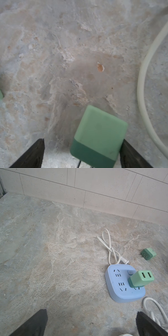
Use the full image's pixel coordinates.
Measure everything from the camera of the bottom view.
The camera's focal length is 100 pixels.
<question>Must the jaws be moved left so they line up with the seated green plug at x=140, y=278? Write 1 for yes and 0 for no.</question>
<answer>0</answer>
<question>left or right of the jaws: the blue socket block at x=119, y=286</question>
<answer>right</answer>
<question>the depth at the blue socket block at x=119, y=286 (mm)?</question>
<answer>247 millimetres</answer>
